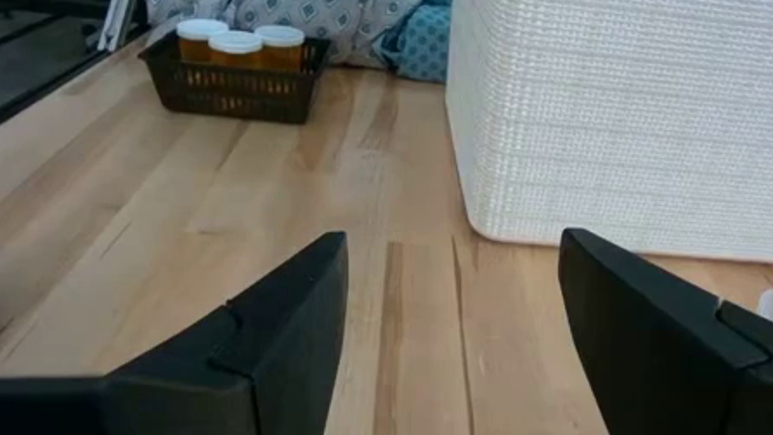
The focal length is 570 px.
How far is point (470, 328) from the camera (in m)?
0.321
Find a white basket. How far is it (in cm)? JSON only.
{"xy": [711, 80], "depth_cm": 32.2}
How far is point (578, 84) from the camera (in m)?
0.322
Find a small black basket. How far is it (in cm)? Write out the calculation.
Pixel: (201, 89)
Edges: (149, 65), (316, 82)
Size in the image = sqrt((316 - 149)^2 + (82 - 65)^2) = 168 px
Actual size ≈ 14.1 cm
Depth = focal length * actual size / size in the image = 570 * 14.1 / 168 = 47.8 cm
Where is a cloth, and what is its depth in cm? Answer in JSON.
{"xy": [344, 11], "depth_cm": 60.7}
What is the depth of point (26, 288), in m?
0.302
